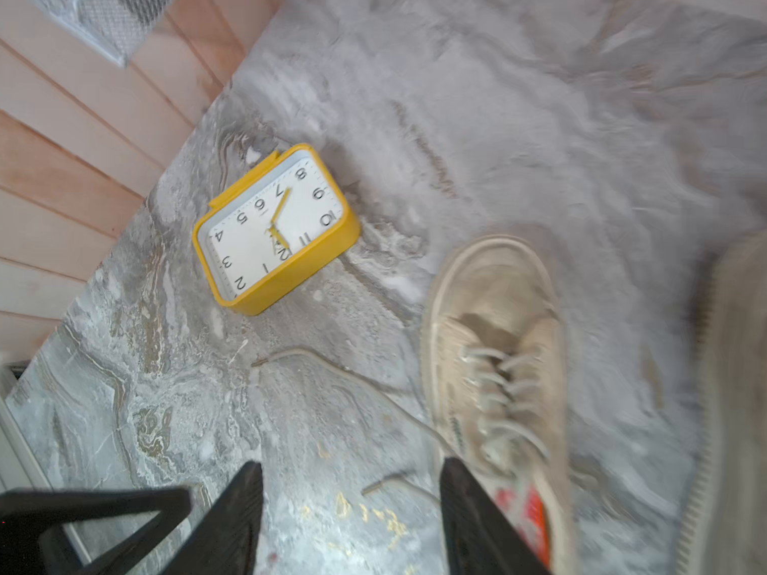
To narrow the gap between the red insole at (531, 513) and the yellow clock at (275, 230) by nudging only the yellow clock at (275, 230), which side of the yellow clock at (275, 230) do you touch, right or left, in the camera's view?
left
Of right or left, which half of the picture contains the red insole at (531, 513)?
right
Is 'go right' good advice for getting the gripper to the yellow clock at (275, 230), judging by the camera view?
no
If a banner gradually covered the image from the bottom up, which of the red insole at (531, 513) or the yellow clock at (275, 230) would be hidden first?
the red insole
Taking image rows numbered from the top, is the row of the red insole at (531, 513) minus the row of the yellow clock at (275, 230) positive or negative?
positive
